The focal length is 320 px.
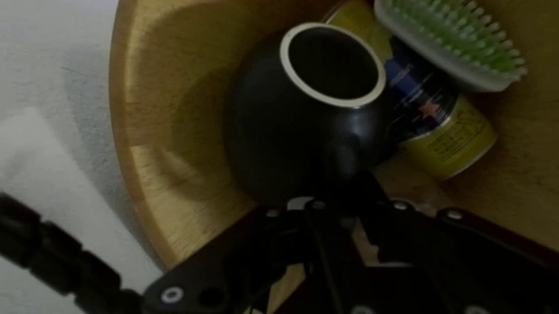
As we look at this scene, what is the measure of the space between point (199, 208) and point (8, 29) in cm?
25.6

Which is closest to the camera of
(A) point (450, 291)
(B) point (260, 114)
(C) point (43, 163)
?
(A) point (450, 291)

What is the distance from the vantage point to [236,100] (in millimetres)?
171

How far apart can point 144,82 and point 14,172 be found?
10.6cm

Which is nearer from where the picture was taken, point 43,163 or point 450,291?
point 450,291

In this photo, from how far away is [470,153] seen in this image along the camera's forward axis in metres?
0.219

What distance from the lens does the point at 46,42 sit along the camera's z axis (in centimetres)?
31.4

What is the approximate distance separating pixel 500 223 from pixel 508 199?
0.017 meters

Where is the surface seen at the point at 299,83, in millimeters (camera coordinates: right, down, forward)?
(8, -35, 152)

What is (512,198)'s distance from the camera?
0.211 m

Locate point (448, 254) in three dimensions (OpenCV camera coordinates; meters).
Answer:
(0.048, 0.028, 0.092)

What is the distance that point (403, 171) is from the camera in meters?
0.248

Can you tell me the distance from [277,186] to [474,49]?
0.150 meters

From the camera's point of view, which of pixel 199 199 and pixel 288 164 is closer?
pixel 288 164

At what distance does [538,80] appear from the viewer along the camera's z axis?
0.643 feet

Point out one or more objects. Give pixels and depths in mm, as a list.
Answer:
- yellow can [453, 143]: 219 mm
- green brush [453, 43]: 201 mm
- dark mug [270, 131]: 160 mm

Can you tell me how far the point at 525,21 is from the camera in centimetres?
18.9

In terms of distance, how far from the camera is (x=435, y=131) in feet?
0.723
